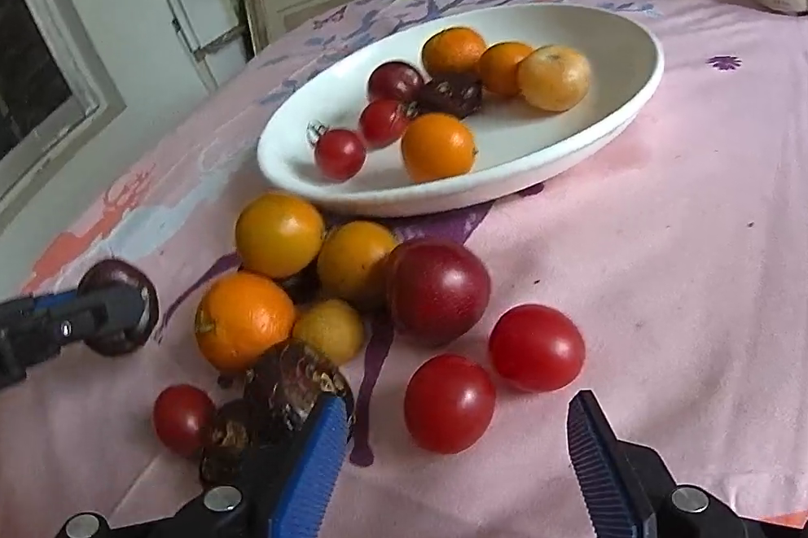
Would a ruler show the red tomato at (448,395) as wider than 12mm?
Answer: Yes
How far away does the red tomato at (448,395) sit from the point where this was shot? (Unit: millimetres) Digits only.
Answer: 148
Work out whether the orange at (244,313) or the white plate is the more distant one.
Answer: white plate
